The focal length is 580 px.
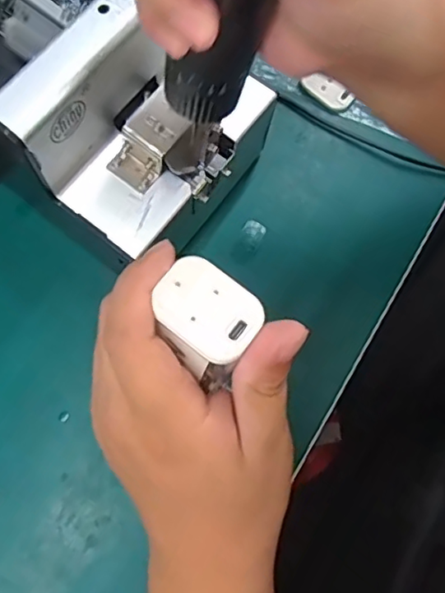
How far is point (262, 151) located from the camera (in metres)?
0.379

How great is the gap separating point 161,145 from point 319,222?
14.7 cm

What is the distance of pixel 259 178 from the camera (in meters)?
0.383

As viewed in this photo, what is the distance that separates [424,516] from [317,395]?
84mm

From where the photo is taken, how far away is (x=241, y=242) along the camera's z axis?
0.385m

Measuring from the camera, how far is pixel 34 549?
336mm

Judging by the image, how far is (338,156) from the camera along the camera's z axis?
14.71 inches

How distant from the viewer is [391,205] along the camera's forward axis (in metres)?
0.373

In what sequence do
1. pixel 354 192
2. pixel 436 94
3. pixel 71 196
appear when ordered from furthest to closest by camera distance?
pixel 354 192, pixel 71 196, pixel 436 94

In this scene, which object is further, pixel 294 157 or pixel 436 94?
pixel 294 157

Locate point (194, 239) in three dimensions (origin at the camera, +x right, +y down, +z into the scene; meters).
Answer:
(-0.019, -0.039, 0.381)

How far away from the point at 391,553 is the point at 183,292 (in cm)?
23.2

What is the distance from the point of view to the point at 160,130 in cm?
27.1

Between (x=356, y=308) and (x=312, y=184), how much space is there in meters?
0.085

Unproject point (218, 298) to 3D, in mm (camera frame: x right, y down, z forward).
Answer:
(-2, -1, 217)

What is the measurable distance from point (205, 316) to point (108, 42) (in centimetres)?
12.7

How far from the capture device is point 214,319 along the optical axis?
214mm

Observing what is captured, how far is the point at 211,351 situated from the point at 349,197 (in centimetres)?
20.9

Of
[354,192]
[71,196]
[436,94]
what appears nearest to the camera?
[436,94]

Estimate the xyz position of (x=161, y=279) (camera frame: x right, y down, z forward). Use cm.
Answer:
(-2.3, -0.7, 21.6)

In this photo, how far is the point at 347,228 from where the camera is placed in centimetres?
38.2

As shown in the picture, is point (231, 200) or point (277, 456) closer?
point (277, 456)

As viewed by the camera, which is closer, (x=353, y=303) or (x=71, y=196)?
(x=71, y=196)
